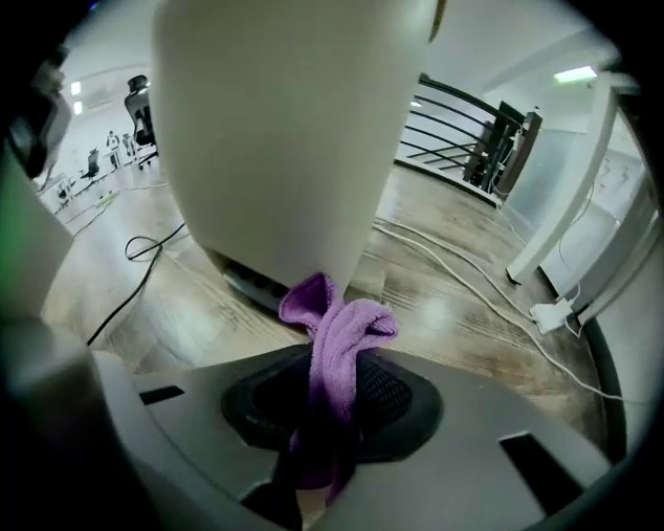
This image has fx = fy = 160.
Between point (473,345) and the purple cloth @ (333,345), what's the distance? about 25.4 centimeters
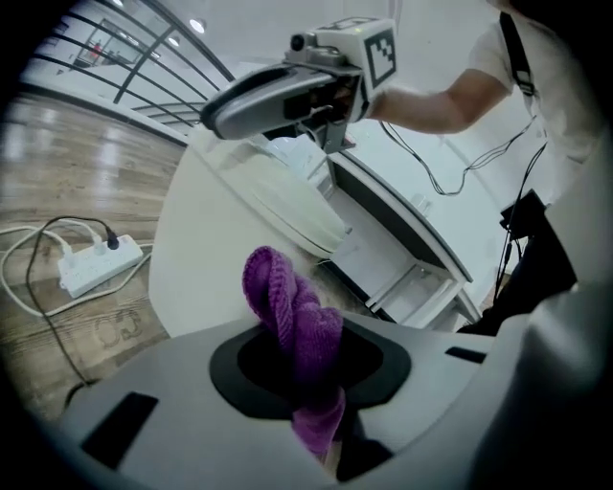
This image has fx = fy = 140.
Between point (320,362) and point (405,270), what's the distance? about 162.7 centimeters
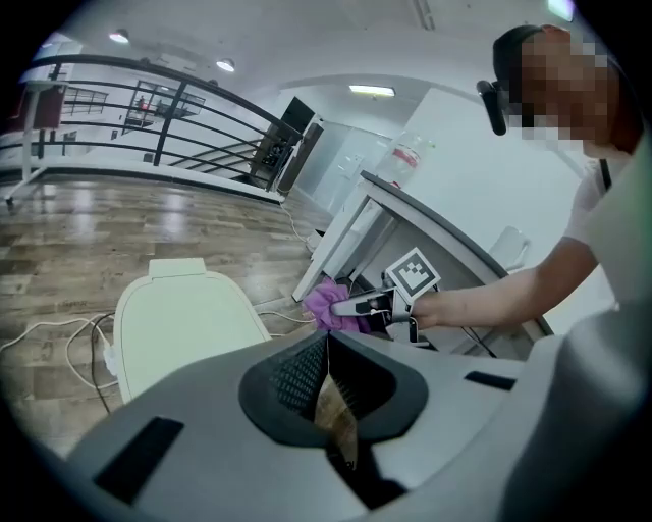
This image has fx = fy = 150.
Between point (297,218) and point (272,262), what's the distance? about 122.8 centimeters
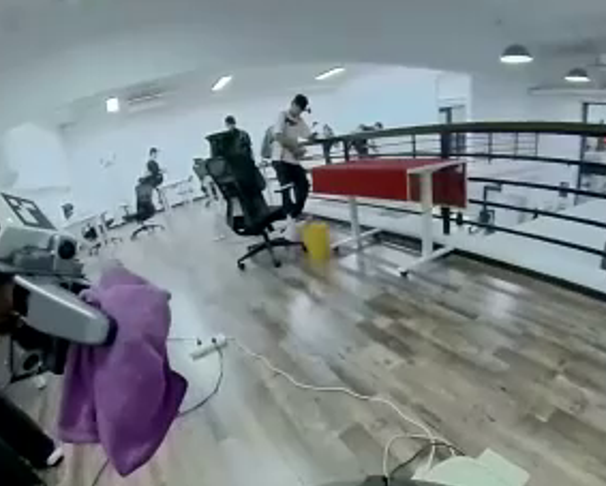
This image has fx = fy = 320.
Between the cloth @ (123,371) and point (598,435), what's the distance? about 133.1 centimeters
